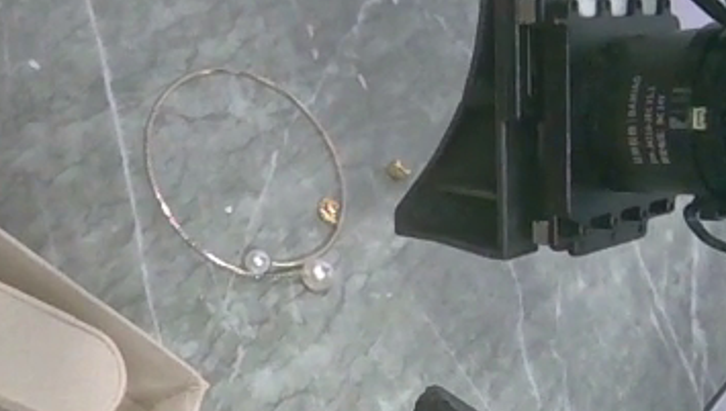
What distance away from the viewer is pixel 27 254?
0.824 ft

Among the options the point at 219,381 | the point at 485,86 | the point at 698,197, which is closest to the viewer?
the point at 698,197

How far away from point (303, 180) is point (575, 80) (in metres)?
0.160

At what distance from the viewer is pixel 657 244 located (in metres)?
0.617

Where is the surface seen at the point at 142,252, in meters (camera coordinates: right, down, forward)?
(-0.096, 0.020, 0.374)

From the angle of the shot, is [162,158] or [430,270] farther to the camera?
[430,270]

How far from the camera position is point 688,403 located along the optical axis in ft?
1.870

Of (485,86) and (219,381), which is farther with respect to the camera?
(219,381)

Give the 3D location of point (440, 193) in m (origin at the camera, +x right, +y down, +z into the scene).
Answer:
(0.031, -0.004, 0.381)

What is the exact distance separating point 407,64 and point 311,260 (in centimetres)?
15.9

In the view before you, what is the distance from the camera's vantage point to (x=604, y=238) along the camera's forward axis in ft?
1.152

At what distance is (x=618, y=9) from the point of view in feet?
1.134

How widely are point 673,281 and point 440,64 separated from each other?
21.5 centimetres

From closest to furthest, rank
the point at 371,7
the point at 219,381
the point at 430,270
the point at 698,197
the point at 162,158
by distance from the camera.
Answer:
the point at 698,197, the point at 219,381, the point at 162,158, the point at 430,270, the point at 371,7

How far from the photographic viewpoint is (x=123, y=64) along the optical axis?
1.337 ft

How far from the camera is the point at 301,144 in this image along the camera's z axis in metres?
0.456

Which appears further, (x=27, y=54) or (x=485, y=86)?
(x=27, y=54)

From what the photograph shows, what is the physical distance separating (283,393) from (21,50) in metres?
0.190

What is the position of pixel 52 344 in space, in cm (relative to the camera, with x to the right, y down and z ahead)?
(-9.1, 4.0, 24.6)

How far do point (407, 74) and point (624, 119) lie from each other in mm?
220

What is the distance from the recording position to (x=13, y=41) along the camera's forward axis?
1.233ft

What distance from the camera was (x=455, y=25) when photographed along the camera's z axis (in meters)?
0.574

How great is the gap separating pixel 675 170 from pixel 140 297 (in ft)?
0.685
